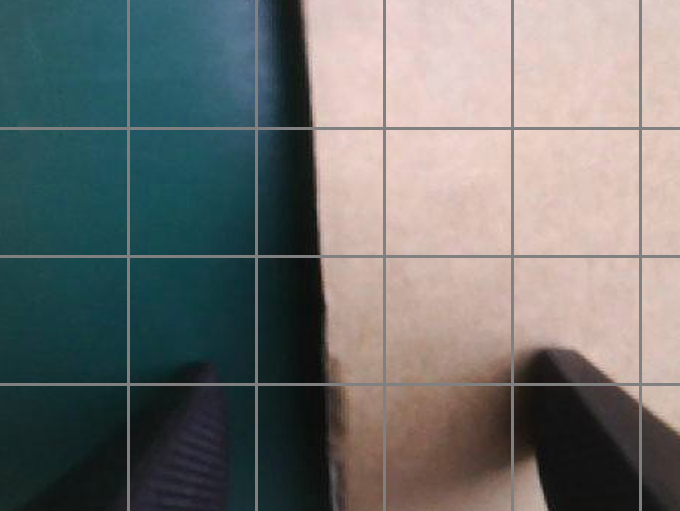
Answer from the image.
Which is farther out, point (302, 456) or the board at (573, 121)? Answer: point (302, 456)
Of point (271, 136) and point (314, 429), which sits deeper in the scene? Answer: point (314, 429)
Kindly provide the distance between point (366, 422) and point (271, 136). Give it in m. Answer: 0.046
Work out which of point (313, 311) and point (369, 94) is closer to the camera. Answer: point (369, 94)
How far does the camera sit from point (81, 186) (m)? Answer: 0.106
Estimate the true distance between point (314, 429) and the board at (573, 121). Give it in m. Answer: 0.068
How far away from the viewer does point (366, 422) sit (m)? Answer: 0.114
